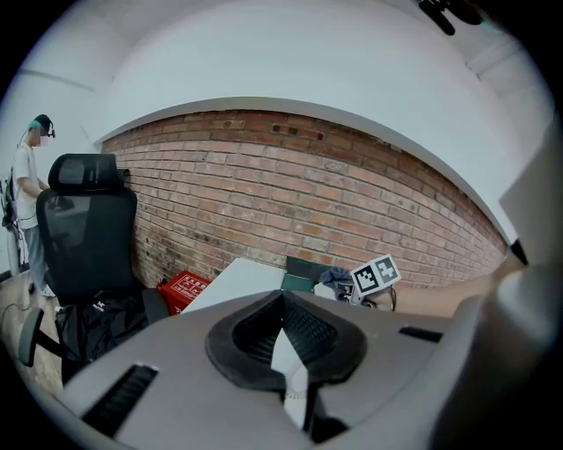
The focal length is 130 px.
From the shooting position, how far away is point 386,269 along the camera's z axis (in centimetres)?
23.8

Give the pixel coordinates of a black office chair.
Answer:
(83, 223)

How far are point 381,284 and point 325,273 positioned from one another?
202 millimetres

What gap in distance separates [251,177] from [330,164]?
351 millimetres

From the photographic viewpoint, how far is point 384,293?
8.92 inches

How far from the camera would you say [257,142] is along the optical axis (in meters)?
0.538

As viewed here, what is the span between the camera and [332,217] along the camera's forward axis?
0.557 m

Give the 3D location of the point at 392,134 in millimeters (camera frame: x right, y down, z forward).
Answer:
(428, -349, 362)

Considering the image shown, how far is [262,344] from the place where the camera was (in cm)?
7.6

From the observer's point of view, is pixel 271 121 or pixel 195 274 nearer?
pixel 271 121

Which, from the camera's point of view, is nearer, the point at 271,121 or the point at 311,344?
the point at 311,344

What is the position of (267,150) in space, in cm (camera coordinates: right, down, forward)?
(-6.0, -33.0, 54.0)

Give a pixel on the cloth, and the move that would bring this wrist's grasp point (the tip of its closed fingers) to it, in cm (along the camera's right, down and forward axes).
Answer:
(337, 278), offset (16.4, 11.0, 26.6)

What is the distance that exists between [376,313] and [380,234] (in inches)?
24.69

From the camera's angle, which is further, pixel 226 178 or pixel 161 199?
pixel 161 199

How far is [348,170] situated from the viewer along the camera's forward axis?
20.18 inches

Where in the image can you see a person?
[29, 189]

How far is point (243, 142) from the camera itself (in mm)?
545

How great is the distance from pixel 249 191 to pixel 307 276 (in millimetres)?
438

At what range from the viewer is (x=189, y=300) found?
1.696 ft
